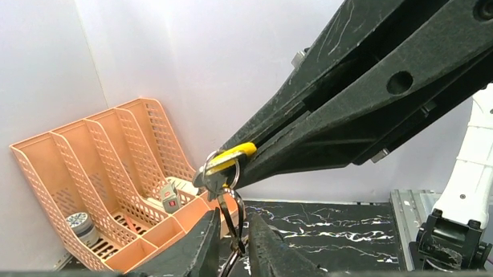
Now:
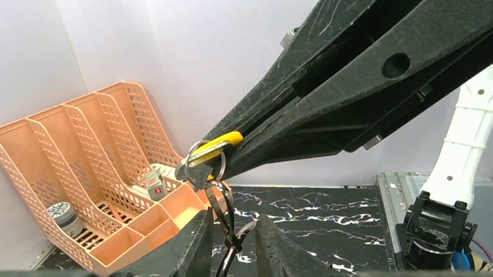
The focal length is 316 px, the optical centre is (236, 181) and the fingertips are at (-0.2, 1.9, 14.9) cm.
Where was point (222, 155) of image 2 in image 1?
[236, 164]
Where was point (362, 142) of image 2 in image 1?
[370, 155]
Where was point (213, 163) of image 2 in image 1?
[228, 172]
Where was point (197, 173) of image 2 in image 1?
[212, 181]
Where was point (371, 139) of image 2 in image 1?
[378, 152]
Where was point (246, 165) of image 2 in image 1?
[258, 175]
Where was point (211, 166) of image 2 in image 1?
[226, 175]
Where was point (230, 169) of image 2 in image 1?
[243, 178]
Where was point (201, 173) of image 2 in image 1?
[216, 182]
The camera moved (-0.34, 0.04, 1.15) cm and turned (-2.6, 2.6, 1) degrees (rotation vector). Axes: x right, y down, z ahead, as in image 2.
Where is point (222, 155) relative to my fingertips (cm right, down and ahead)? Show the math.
Same point in image 1: (236, 164)
Lens distortion: small
Without the rotation = (236, 164) rotated by (2.6, -2.6, -1) degrees = (221, 150)
Disparity in y = 150 - 155 = -5 px, too small to triangulate
Estimated depth ≈ 13.0 cm
Right of the camera = (x - centre x) * depth / focal length = (222 - 236) * 13.0 / 316 = -0.6 cm
Down from the camera = (y - centre y) * depth / focal length = (155 - 181) * 13.0 / 316 = -1.1 cm
From the fingertips = (right, down, depth) - fingertips = (-0.6, -1.1, 13.0) - (-0.2, 1.9, 14.9) = (-0.4, -3.0, -1.9) cm
If I closed now, would that point be between the fingertips? no
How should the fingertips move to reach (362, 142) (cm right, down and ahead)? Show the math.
Same point in image 1: (370, 155)
Lens distortion: small
Without the rotation = (370, 155) rotated by (2.6, -2.6, -1) degrees = (353, 139)
Disparity in x = 353 - 362 = -9 px, too small to triangulate
Estimated depth ≈ 13.7 cm
Right of the camera = (x - centre x) * depth / focal length = (362 - 236) * 13.7 / 316 = 5.5 cm
Down from the camera = (y - centre y) * depth / focal length = (142 - 181) * 13.7 / 316 = -1.7 cm
From the fingertips = (right, down, depth) - fingertips = (5.5, -1.7, 13.7) - (-0.2, 1.9, 14.9) = (5.7, -3.6, -1.2) cm
If I closed now, would that point be between the fingertips? no
